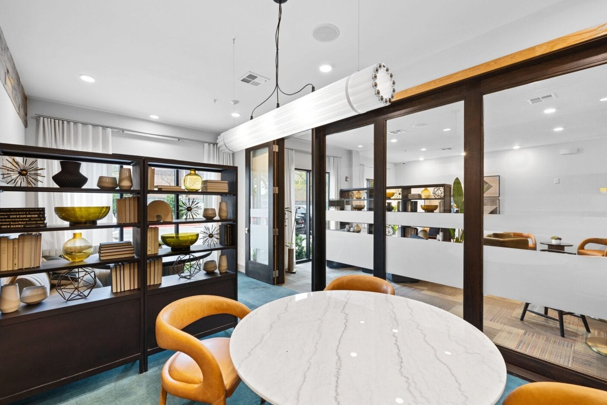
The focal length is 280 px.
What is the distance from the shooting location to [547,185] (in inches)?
79.4

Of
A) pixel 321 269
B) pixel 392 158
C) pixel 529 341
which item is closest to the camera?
pixel 529 341

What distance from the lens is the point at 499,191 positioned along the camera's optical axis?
2235mm

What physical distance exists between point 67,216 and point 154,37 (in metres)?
1.56

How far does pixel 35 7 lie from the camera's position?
1979mm

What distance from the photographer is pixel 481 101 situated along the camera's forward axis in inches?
90.8

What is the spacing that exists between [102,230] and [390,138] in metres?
4.16

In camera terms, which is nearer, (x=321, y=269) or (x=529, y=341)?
(x=529, y=341)

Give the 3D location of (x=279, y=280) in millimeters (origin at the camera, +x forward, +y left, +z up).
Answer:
(4544, 395, -1269)

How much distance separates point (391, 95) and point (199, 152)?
14.5 feet

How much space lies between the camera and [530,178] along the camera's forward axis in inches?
82.3

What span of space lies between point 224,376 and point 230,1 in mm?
2290

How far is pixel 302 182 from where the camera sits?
6.04 metres

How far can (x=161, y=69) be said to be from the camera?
9.32 ft

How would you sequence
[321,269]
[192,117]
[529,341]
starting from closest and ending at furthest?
[529,341]
[321,269]
[192,117]

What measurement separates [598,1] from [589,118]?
0.70m

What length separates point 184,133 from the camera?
16.3 ft

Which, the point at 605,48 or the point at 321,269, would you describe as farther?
the point at 321,269

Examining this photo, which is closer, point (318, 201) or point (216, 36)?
point (216, 36)

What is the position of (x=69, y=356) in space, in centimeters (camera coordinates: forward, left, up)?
(194, 162, -107)

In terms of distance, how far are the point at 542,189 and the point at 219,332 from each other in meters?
3.03

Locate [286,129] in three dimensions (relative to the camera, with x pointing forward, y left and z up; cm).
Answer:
(189, 11, 49)

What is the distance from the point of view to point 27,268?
185 centimetres
